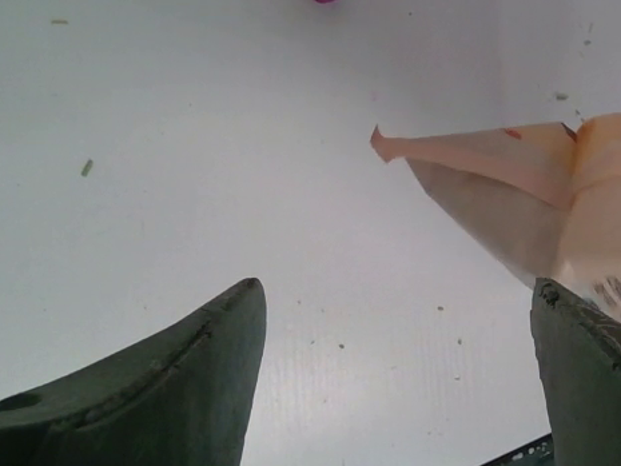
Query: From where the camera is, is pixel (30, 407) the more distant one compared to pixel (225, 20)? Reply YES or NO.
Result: NO
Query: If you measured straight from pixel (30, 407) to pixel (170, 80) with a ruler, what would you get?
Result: Roughly 23.1 cm.
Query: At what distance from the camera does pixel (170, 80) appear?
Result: The camera is 28.6 cm from pixel (170, 80).
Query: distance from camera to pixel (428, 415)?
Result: Roughly 37.2 cm from the viewpoint.
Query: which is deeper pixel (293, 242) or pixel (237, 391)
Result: pixel (293, 242)
